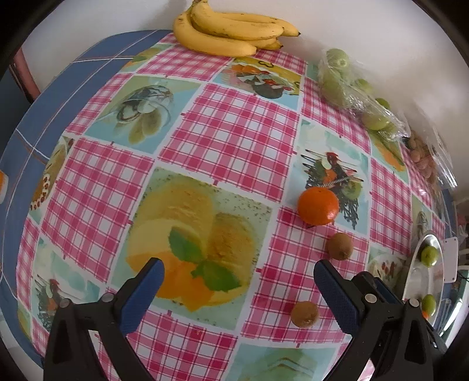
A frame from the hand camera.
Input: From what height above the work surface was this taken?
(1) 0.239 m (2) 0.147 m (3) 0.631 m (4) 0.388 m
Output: 2
